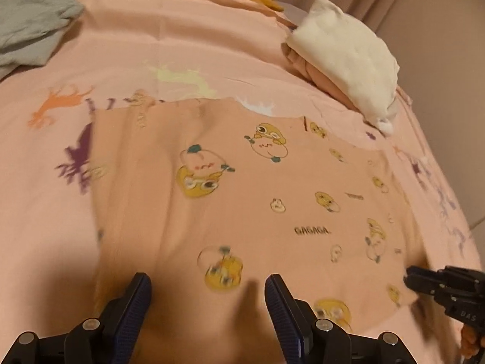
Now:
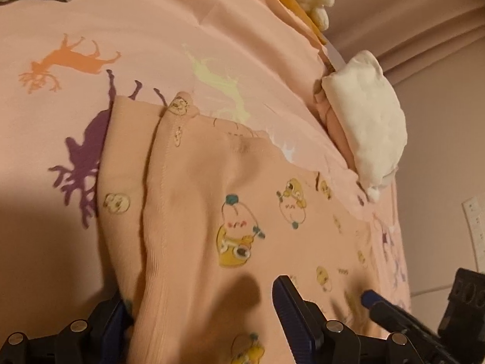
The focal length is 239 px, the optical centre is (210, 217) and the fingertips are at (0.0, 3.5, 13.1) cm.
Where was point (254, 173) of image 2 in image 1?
[212, 125]
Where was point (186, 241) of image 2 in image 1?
[153, 184]
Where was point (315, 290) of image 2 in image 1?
[317, 212]
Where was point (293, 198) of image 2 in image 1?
[267, 138]
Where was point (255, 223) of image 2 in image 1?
[223, 162]
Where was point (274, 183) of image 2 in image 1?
[240, 130]
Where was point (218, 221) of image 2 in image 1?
[178, 164]
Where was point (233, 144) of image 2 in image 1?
[194, 112]
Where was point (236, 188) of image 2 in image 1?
[197, 140]
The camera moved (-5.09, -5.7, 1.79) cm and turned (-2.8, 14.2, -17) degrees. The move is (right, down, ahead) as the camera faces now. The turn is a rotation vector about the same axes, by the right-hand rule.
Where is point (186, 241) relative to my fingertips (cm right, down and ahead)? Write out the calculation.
In image 1: (153, 184)
Lens distortion: small
Without the rotation = (153, 184) rotated by (2.8, -14.2, 17) degrees = (101, 142)
Parallax in y = 142 - 241 = -99 px
Pixels from centre = 142 - 217 = -75 px
Depth = (focal length * move down - pixels from centre * move ahead) / parallax = (239 * (-5.7) - (-75) * 1.79) / (-99) = (-1362.3 - (-134.25)) / (-99) = -1228.05 / (-99) = 12.4 cm
Right of the camera = (x - centre x) * depth / focal length = (186 - 210) * 12.4 / 239 = -1.2 cm
Down from the camera = (y - centre y) * depth / focal length = (241 - 217) * 12.4 / 239 = 1.2 cm
Offset = (right, down, depth) - fingertips = (-1.2, 1.2, 12.4) - (0.0, 3.5, 13.1) = (-1.2, -2.3, -0.7) cm
Is that point where the fingertips would close? no
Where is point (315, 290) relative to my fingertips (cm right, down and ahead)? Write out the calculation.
In image 1: (317, 212)
Lens distortion: too large to triangulate
Estimated depth: about 18.3 cm
Right of the camera: about 9.0 cm
Down from the camera: about 6.2 cm
Offset = (right, down, depth) - fingertips = (9.0, 6.2, 18.3) - (0.0, 3.5, 13.1) = (9.0, 2.7, 5.2) cm
Is that point where the fingertips would close? no
